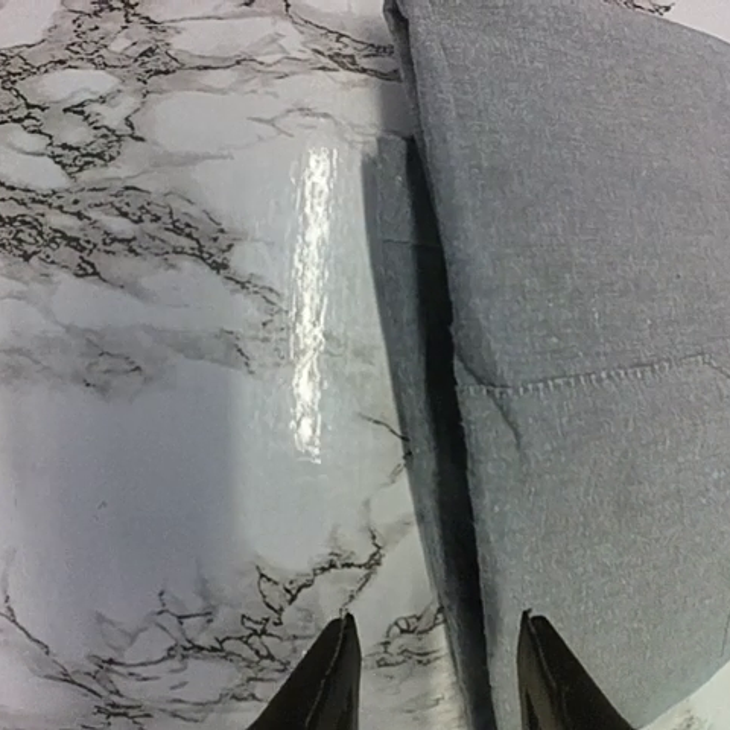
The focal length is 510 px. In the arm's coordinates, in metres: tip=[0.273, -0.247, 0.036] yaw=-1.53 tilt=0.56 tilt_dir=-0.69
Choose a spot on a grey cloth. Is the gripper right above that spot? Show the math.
Grey cloth: pixel (662, 209)
Where the gripper would land: (393, 586)
Offset right in the image ≈ 0.085 m
Offset up in the image ≈ 0.102 m
Image right, in the arm's axes = (cos(yaw), sin(yaw)) = (cos(-1.53), sin(-1.53)) = (0.041, -0.999)
Image up, in the arm's axes = (-sin(yaw), cos(yaw)) = (0.999, 0.041)
Move = offset right × image right + offset up × image up = 0.085 × (0.041, -0.999) + 0.102 × (0.999, 0.041) = (0.105, -0.081) m
Goal = tip + move = (0.273, -0.247) + (0.105, -0.081) = (0.378, -0.328) m
Distance to move = √(0.105² + (-0.081)²) = 0.133 m
Lined up (within 0.02 m)? 0.133 ≥ 0.02, so no
